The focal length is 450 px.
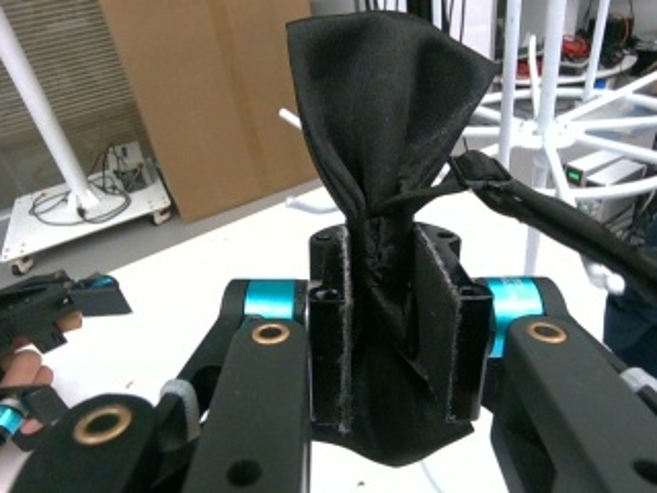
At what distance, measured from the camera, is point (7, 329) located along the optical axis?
0.961 ft

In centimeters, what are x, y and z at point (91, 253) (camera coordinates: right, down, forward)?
(-95.1, 2.9, 179.6)

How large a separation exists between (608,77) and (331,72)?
9.555 feet

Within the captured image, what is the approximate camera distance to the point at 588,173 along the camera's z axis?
1.484m

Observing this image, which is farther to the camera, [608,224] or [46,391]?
[608,224]

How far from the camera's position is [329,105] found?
0.089 metres

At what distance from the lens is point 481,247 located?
444mm

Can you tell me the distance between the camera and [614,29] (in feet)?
8.483

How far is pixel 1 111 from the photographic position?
2003 mm

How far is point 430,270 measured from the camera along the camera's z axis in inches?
3.40

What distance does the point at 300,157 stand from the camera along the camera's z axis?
6.595 feet

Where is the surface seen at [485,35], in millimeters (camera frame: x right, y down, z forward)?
(863, -1157, 2426)

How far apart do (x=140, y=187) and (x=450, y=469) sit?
201.3 cm

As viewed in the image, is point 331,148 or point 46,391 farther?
point 46,391

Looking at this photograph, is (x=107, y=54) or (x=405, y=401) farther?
(x=107, y=54)

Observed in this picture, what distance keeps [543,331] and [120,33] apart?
1.747 meters

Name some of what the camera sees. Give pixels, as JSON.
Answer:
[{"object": "drawstring cord", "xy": [577, 233]}]

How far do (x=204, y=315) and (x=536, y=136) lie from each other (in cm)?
34.1
